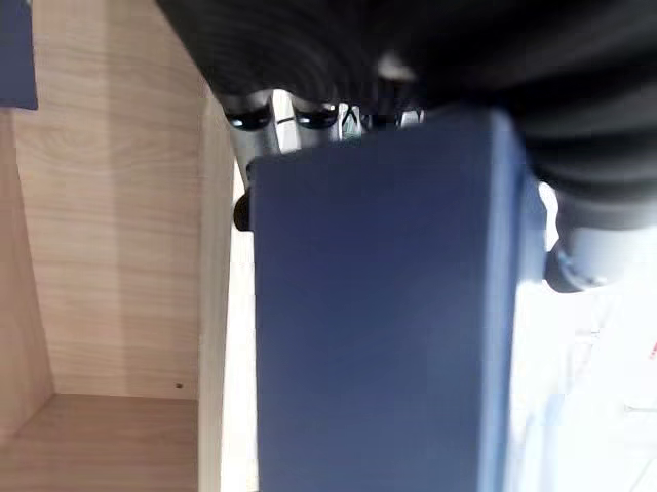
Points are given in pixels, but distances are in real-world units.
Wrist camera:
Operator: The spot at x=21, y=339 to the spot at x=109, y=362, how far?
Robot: roughly 0.104 meters
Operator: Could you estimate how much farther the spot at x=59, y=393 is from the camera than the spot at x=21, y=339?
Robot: roughly 0.072 meters
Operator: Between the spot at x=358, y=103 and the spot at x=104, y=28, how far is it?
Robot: roughly 0.410 meters
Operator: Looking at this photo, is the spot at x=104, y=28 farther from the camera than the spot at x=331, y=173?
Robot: yep
